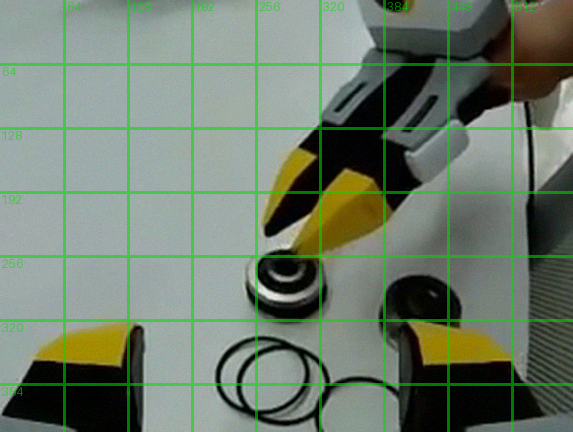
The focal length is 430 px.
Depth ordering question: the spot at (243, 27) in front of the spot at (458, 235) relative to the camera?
no
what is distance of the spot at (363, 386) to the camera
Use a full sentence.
Seen from the camera, the spot at (363, 386) lies at a depth of 19.6 cm.
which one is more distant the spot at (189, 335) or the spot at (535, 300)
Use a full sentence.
Of the spot at (189, 335) and the spot at (535, 300), the one sitting further away is the spot at (535, 300).
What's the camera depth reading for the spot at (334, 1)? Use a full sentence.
The spot at (334, 1) lies at roughly 73.4 cm from the camera.
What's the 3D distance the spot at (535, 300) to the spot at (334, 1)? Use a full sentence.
The estimated distance from the spot at (334, 1) to the spot at (535, 300) is 67.0 cm.
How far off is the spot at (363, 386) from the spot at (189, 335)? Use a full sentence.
The distance from the spot at (189, 335) to the spot at (363, 386) is 9.1 cm.
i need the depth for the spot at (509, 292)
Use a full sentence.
The spot at (509, 292) appears at a camera distance of 23.7 cm.
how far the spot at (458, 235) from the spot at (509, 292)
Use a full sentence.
The Euclidean distance from the spot at (458, 235) to the spot at (509, 292) measures 5.5 cm.
